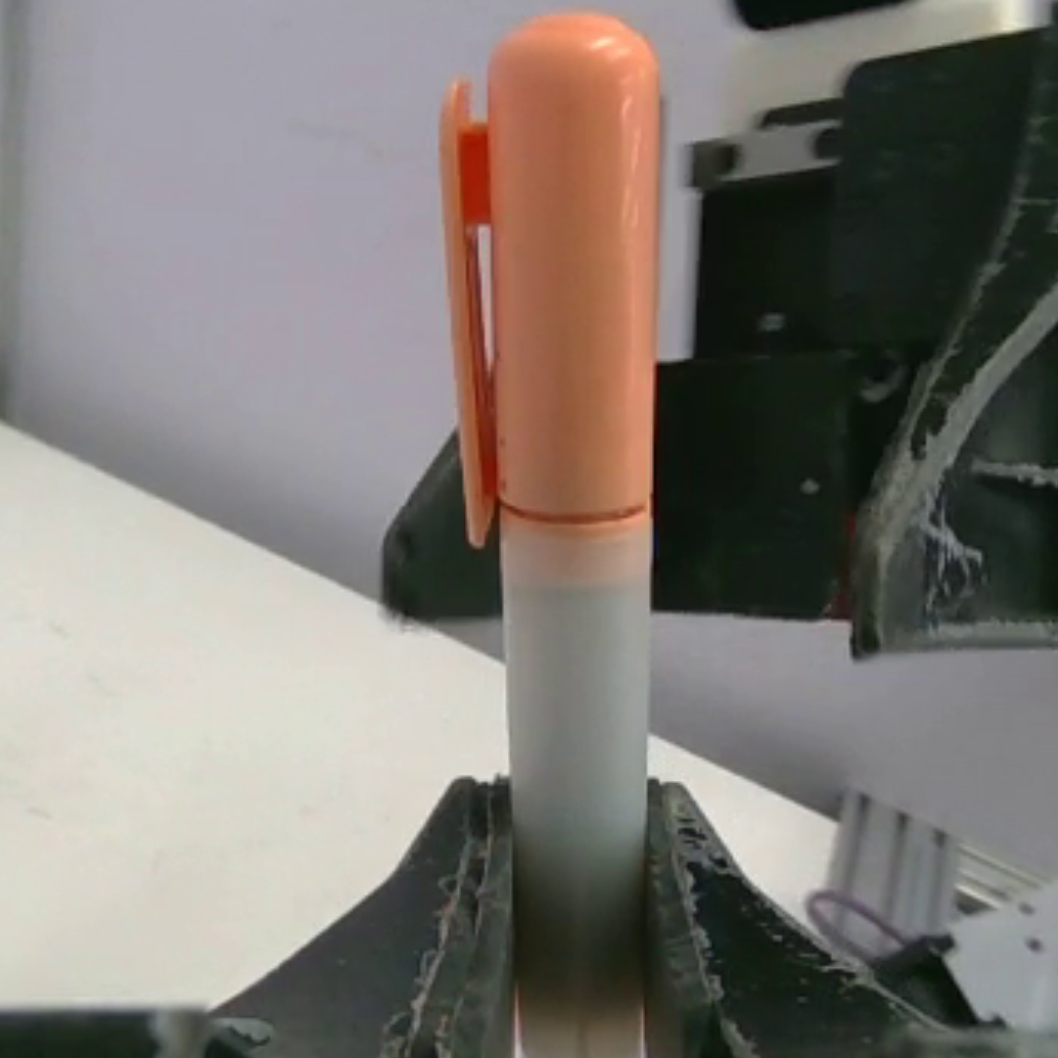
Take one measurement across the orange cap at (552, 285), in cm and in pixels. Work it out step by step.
Real span ≈ 4.0 cm
Opposite edges: (552, 16), (552, 522)
Span in pixels = 522 − 16 = 506 px
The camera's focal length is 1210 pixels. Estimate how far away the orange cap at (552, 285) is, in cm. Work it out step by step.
Distance = focal length × real span ÷ span in pixels = 1210 × 4.0 ÷ 506 = 9.6 cm
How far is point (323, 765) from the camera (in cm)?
71.6
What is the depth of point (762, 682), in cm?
84.5
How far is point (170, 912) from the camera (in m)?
0.605
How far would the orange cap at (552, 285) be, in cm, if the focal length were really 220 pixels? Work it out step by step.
Distance = focal length × real span ÷ span in pixels = 220 × 4.0 ÷ 506 = 1.7 cm
